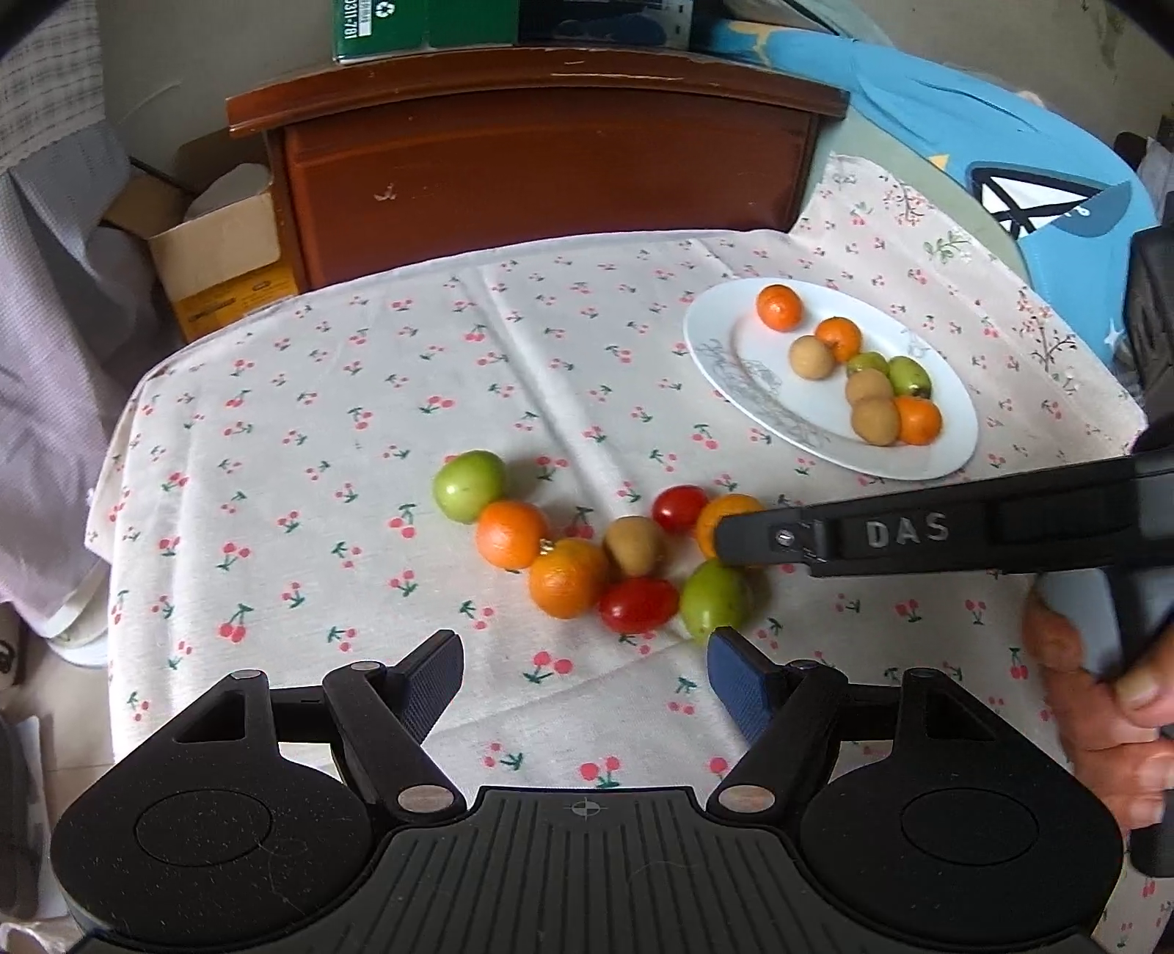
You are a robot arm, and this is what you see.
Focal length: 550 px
width (the green tomato at (470, 481))	3.2 centimetres
depth of the brown wooden headboard at (417, 157)	29.8 centimetres
the cardboard box at (221, 266) depth	37.7 centimetres
the green tomato at (470, 481) depth (from camera)	21.6 centimetres
